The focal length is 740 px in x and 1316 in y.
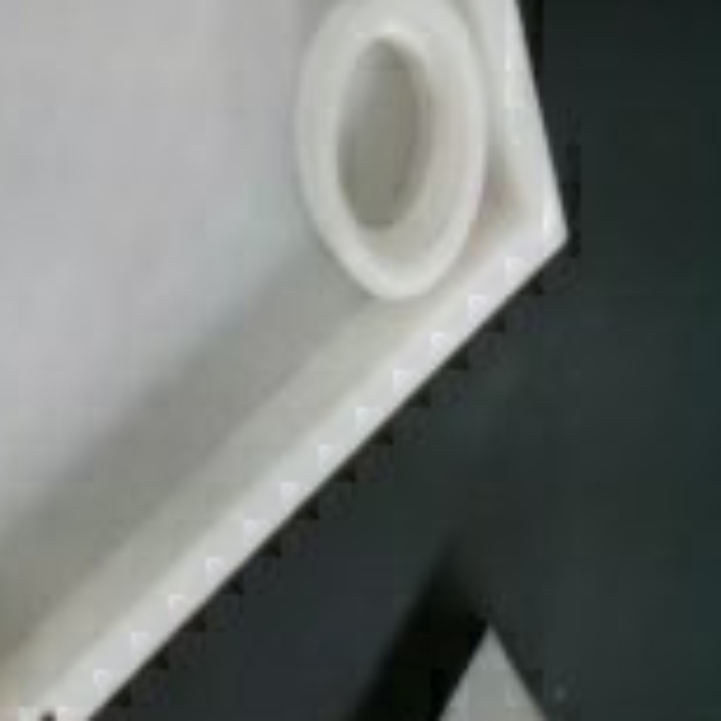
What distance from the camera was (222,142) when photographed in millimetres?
157

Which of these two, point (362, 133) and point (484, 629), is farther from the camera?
point (484, 629)

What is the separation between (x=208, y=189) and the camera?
0.514 ft

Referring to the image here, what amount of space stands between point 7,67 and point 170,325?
42 mm

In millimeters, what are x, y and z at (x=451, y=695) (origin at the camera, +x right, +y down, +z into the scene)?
(23, 49, 190)

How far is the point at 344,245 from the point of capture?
14.2cm

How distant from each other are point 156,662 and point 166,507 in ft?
0.076

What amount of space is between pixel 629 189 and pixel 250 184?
94 millimetres

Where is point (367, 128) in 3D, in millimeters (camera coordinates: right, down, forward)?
(2, -29, 167)

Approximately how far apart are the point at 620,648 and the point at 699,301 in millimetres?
55

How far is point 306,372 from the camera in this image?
0.166 meters

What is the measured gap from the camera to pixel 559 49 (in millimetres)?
177

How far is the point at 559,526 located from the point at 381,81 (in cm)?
8.0

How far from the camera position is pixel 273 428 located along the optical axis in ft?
0.541

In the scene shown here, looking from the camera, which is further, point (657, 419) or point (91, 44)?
point (657, 419)

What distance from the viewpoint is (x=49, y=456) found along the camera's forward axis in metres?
0.154

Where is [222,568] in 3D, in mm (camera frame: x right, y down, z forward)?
(-31, 26, 164)

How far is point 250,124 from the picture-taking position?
158 mm

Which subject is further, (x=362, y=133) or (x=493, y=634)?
(x=493, y=634)

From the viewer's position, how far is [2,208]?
0.146 m

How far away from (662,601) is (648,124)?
0.238ft
